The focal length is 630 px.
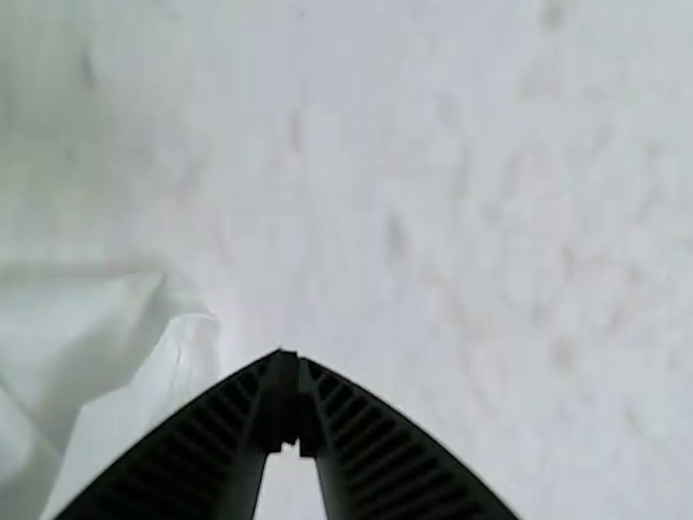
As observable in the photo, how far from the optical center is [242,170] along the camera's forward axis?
189 millimetres

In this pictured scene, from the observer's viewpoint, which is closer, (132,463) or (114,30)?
(132,463)

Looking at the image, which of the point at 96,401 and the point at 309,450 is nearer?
the point at 309,450

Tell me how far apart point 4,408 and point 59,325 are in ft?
0.090

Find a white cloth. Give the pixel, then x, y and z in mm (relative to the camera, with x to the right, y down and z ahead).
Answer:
[33, 338], at (-93, 23, 186)

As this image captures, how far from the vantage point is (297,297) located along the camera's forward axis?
0.643 feet

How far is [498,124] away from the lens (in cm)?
19.1

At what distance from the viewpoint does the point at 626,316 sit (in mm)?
203

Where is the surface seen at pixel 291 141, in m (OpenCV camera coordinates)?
(-0.016, -0.035, 0.188)

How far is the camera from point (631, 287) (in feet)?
0.661

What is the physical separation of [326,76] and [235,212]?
4.8cm

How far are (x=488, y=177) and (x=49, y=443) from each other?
0.505ft

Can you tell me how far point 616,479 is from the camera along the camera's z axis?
0.695 ft

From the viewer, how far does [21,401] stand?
0.612 ft

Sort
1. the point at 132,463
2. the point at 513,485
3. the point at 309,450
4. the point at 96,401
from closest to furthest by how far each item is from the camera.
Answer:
the point at 132,463 < the point at 309,450 < the point at 96,401 < the point at 513,485

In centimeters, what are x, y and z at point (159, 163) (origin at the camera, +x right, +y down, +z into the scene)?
(-5.5, -2.8, 18.7)

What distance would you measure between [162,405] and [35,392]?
38 mm

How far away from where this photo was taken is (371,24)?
0.185 metres
